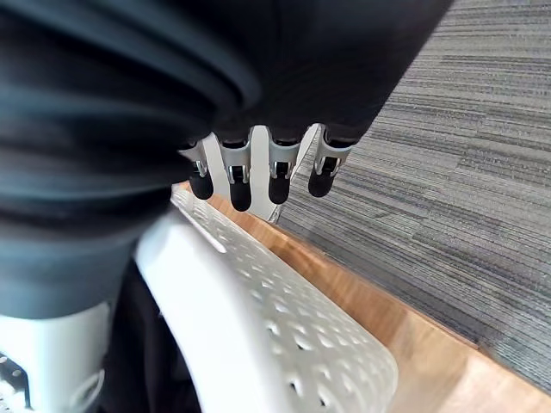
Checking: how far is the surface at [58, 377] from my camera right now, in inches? Around 2.7 inches.
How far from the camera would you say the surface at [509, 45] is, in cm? Close to 52.5 centimetres.
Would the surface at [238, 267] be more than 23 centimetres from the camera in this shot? no
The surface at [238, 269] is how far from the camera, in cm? Its depth is about 15.2 centimetres.
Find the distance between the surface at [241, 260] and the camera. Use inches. Its depth is about 6.7 inches.
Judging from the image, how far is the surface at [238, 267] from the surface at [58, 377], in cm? About 9.8 centimetres, straight-line.
